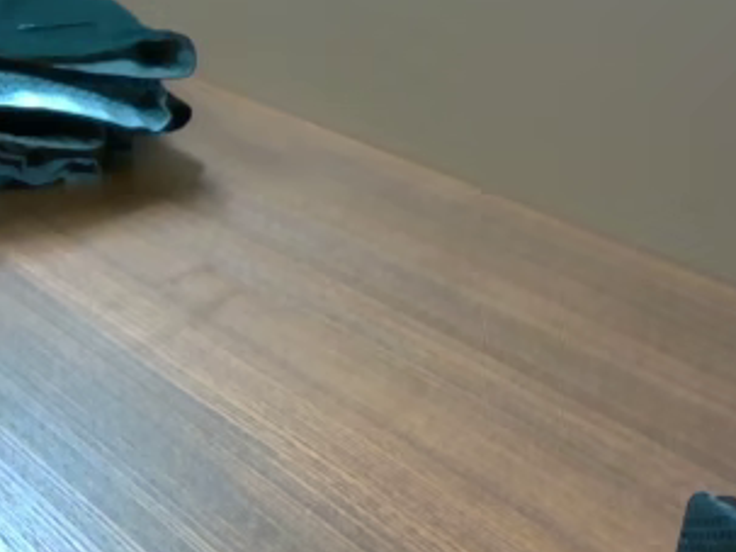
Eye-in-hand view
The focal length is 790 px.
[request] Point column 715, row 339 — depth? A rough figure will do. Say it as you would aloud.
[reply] Five hundred twenty-five millimetres
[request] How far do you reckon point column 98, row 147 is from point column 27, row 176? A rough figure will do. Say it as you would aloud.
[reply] Fifty-five millimetres
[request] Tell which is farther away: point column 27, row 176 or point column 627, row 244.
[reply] Point column 627, row 244
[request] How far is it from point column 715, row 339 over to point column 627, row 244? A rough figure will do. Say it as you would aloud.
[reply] One hundred thirty-one millimetres
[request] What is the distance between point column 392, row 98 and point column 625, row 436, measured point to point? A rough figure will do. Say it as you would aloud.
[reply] Four hundred five millimetres
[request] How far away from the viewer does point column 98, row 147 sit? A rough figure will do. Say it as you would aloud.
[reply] Five hundred sixty-seven millimetres
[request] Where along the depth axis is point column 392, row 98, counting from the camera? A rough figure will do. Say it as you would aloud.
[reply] Seven hundred twenty-four millimetres
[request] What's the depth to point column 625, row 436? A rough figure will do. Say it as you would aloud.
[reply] Four hundred twenty-two millimetres
